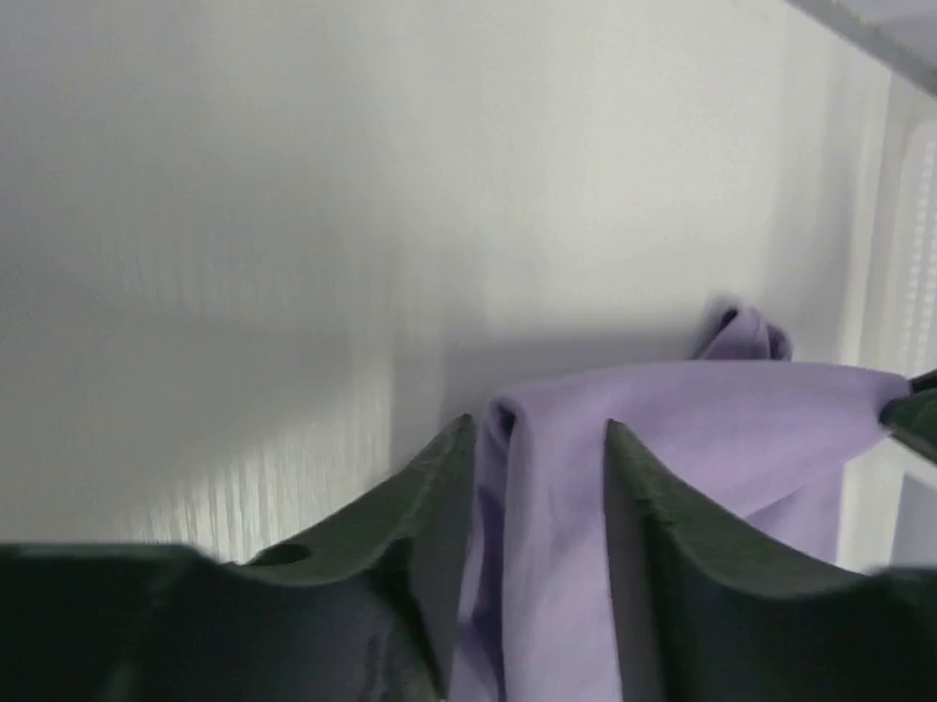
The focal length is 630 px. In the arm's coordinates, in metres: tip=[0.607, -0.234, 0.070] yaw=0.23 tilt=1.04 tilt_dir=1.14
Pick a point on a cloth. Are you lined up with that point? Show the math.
Cloth: pixel (753, 423)
Spot straight below the gripper: (419, 401)
Gap right in the picture: about 0.138 m
Gap up in the picture: about -0.022 m
Picture right, in the arm's axes = (cos(yaw), sin(yaw)) = (cos(0.23), sin(0.23)) = (0.974, 0.228)
Picture up, in the arm's axes = (-sin(yaw), cos(yaw)) = (-0.228, 0.974)
Move = gap right * picture right + gap up * picture up = 0.138 * (0.974, 0.228) + (-0.022) * (-0.228, 0.974) = (0.139, 0.010) m
Target = tip + move = (0.607, -0.234) + (0.139, 0.010) = (0.746, -0.224) m
Distance to move = sqrt(0.139^2 + 0.010^2) = 0.139 m
Lined up (within 0.02 m)? 0.139 >= 0.02, so no
